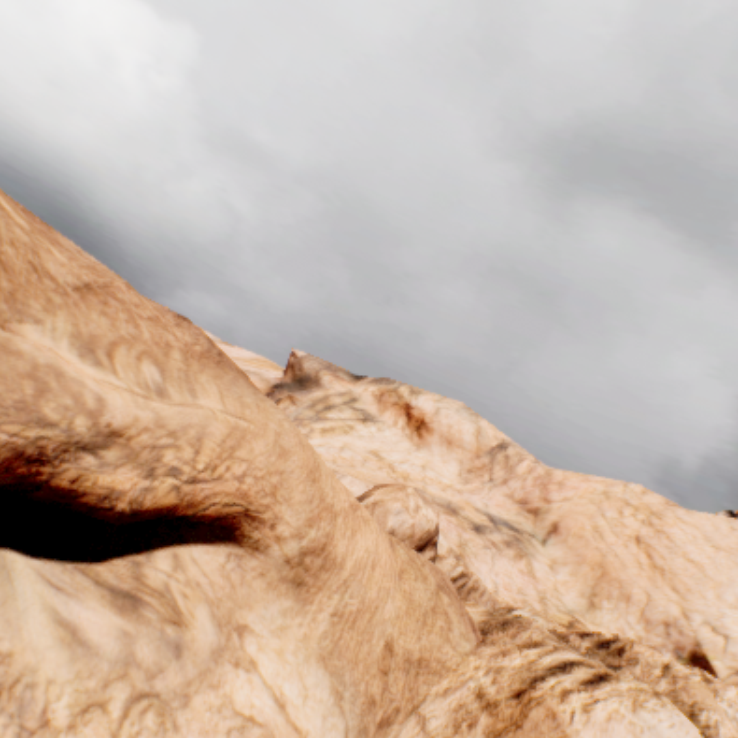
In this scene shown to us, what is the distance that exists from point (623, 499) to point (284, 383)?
65.7 feet

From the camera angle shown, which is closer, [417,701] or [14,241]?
[14,241]

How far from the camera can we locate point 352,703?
8488 mm

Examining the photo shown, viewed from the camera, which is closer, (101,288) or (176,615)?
(176,615)

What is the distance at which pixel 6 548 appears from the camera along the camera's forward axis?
6743mm

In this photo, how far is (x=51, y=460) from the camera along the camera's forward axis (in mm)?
6245

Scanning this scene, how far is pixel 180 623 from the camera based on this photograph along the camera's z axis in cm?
691

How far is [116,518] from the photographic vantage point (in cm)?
671

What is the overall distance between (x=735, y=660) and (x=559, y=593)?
637 cm

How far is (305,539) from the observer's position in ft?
28.9

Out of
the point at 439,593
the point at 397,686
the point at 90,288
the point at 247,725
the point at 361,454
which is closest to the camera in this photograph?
the point at 247,725

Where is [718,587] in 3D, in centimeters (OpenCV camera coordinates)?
(1252, 789, 2019)

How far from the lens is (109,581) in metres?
6.89

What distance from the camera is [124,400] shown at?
690cm

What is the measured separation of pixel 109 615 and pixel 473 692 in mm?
6307

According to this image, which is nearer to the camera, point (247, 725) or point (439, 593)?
point (247, 725)

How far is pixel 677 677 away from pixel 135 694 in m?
10.2

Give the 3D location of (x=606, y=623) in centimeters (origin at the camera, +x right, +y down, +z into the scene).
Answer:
(840, 905, 2009)

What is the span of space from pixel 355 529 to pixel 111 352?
459cm

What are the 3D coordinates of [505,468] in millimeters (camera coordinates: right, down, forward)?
(7300, 5397, 31046)

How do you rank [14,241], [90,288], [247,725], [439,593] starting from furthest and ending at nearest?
[439,593], [90,288], [14,241], [247,725]

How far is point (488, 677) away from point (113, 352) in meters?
7.98

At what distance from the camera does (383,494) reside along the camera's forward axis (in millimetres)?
14606
